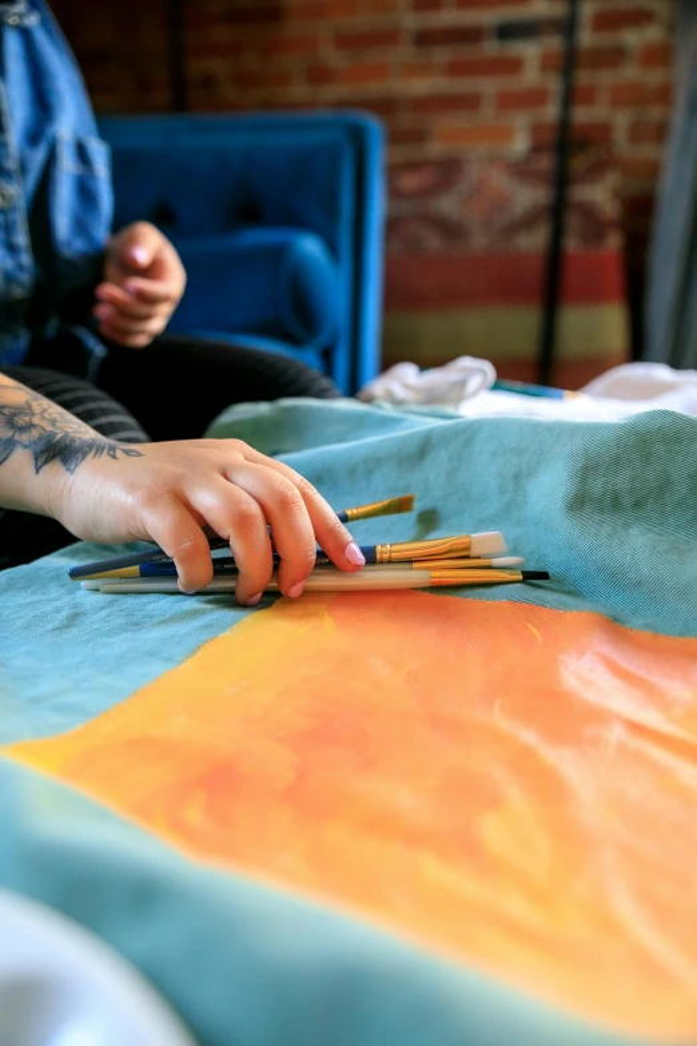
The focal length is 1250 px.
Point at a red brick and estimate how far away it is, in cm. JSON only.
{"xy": [586, 58], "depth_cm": 277.3}
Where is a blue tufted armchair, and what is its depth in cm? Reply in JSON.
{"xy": [266, 227], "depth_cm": 235.1}
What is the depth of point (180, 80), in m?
2.948
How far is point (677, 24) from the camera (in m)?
2.703
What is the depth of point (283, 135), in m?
2.301
